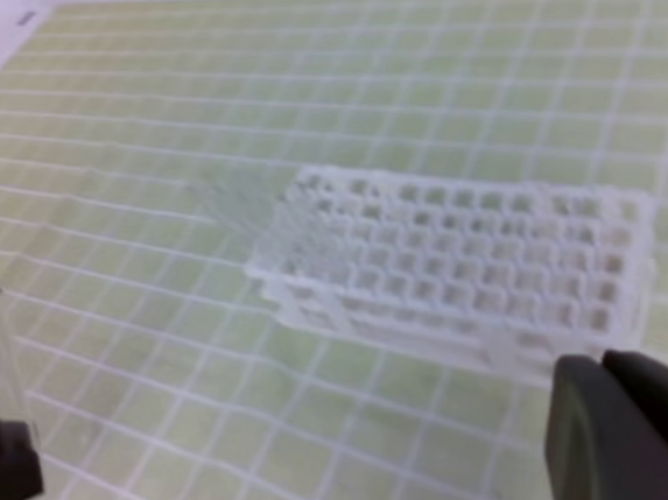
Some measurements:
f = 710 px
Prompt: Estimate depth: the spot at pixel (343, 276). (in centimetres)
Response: 46.8

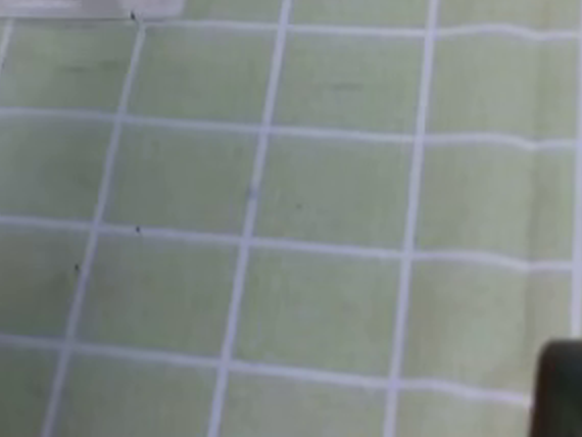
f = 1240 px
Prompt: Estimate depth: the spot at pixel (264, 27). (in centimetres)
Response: 40.8

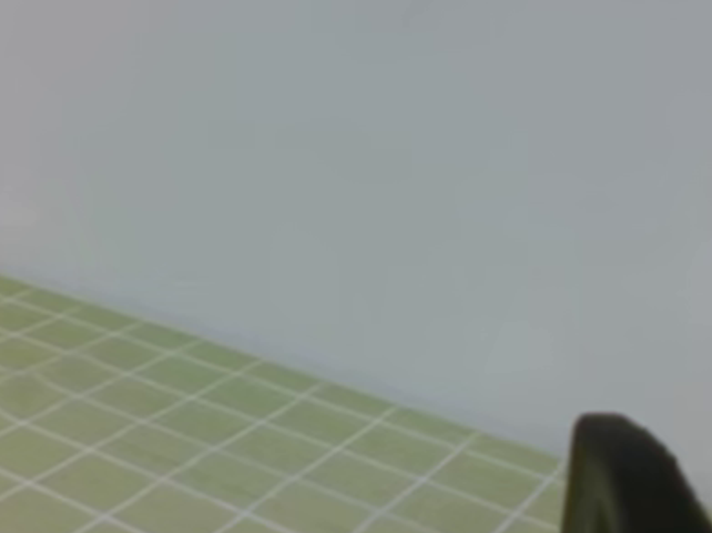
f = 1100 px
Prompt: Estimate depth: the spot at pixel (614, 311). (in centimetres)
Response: 54.9

